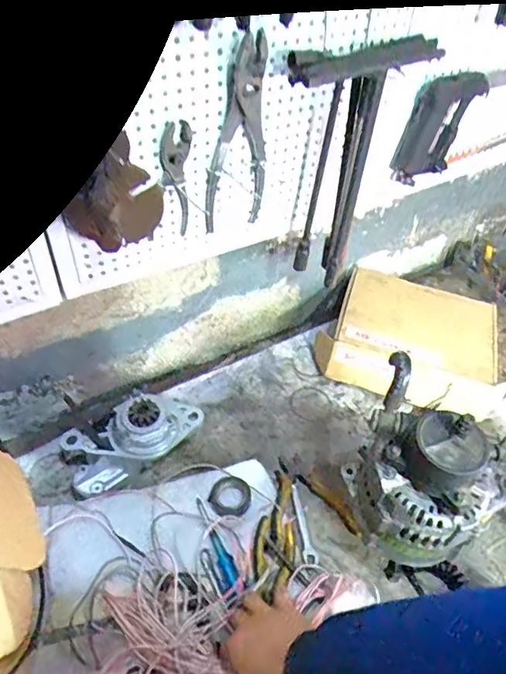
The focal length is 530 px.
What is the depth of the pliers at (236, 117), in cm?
62.6
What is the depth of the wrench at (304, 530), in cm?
73.7
